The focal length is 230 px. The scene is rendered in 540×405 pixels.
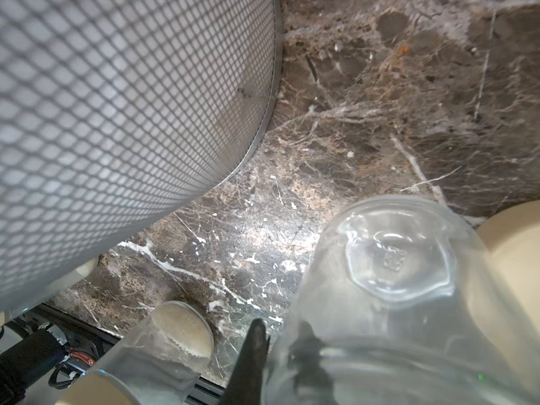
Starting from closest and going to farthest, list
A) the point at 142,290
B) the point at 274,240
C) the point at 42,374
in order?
the point at 274,240
the point at 142,290
the point at 42,374

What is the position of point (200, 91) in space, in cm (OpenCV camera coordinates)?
(-2.8, -4.2, 9.3)

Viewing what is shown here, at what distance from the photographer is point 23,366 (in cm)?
35.0

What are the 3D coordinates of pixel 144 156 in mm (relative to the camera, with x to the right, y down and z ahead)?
(-45, -16, 85)

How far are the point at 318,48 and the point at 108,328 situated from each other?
0.442m

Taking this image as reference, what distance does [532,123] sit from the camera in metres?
0.115

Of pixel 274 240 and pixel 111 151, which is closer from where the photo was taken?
pixel 111 151

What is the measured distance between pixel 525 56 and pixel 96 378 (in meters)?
0.344

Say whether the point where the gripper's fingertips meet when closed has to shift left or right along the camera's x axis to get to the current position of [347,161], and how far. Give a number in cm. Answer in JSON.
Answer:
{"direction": "right", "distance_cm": 4.9}

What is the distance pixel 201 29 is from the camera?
0.083 m

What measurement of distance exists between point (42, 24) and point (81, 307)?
44.2 cm

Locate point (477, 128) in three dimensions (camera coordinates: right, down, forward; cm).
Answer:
(12.0, -4.0, 12.4)

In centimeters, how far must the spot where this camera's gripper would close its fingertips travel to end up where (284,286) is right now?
11.6

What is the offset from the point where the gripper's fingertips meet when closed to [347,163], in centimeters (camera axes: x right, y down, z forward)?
(5.0, -7.6, 6.2)

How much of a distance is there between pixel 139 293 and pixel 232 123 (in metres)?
0.272

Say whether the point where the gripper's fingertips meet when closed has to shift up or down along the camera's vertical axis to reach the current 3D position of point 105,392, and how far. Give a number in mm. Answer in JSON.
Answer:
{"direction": "down", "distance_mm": 84}

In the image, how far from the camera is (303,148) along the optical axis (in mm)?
165

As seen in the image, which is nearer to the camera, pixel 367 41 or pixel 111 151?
pixel 111 151

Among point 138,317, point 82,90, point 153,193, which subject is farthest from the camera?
point 138,317

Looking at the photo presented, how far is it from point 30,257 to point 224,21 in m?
0.103

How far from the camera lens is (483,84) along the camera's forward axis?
0.118 metres

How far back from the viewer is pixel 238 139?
14.0 centimetres

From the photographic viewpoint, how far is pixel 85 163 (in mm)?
69

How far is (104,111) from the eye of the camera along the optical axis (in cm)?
6.6

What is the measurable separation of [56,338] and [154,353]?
11.92 inches

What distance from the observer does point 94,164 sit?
0.072 metres

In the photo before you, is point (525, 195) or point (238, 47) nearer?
point (238, 47)
